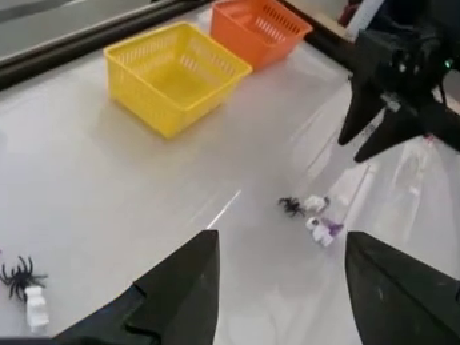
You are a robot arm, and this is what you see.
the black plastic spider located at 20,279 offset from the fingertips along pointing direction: 18 centimetres
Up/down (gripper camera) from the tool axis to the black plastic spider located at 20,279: down
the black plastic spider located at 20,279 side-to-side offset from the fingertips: left 18 centimetres
